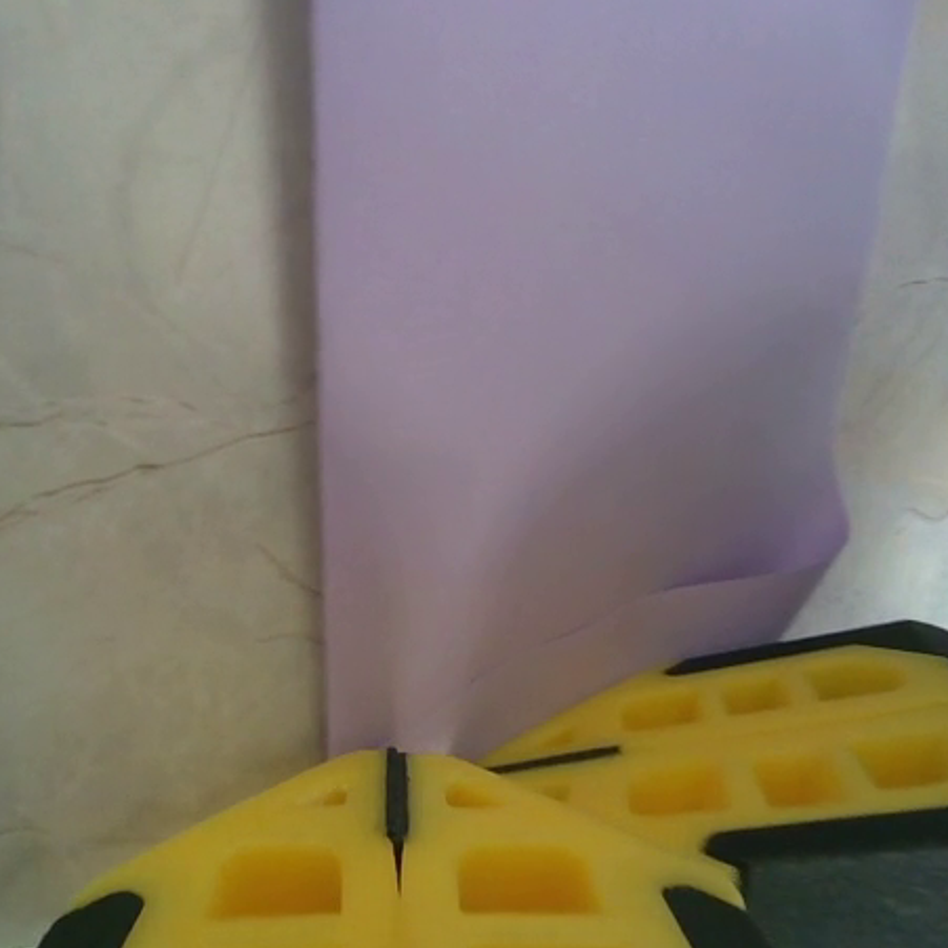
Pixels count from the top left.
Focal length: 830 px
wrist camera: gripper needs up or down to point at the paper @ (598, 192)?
It's up.
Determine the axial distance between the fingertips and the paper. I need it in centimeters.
2.8cm.
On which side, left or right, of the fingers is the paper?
That's right.
